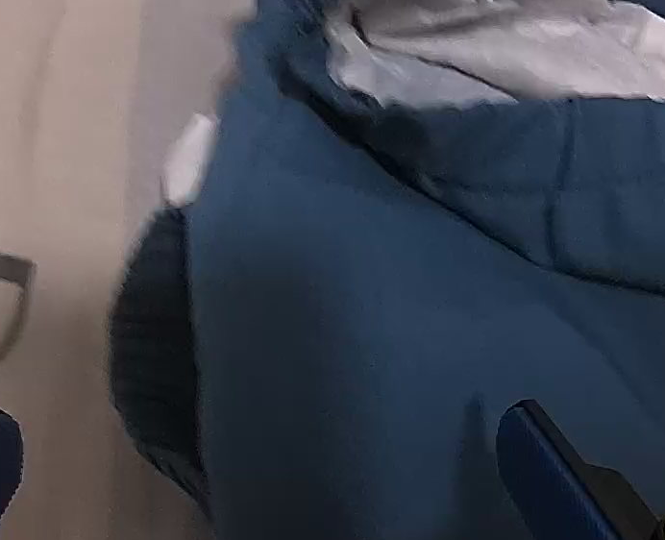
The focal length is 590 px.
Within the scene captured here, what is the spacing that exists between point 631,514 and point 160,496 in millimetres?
135

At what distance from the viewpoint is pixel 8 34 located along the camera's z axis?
0.673ft

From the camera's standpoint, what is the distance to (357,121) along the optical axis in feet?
0.510

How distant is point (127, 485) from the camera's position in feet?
0.543

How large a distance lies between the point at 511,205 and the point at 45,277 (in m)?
0.147

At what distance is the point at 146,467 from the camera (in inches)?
6.64

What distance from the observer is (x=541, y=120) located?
153 mm

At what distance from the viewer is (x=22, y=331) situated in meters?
0.173

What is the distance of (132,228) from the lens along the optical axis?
19.2cm

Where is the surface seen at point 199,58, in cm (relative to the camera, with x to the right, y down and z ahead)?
(-5.1, -8.4, 21.9)

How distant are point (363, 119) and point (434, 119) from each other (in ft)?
0.062

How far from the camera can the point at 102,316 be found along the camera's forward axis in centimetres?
18.1

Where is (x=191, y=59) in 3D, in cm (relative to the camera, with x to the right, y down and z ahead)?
(-5.4, -8.3, 21.8)

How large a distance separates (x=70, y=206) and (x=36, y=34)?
83mm

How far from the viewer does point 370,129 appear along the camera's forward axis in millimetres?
156

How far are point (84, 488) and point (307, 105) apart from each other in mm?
132

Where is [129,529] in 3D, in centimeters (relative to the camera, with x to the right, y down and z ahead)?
(-5.9, 8.0, 16.0)

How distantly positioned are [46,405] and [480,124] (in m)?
0.153
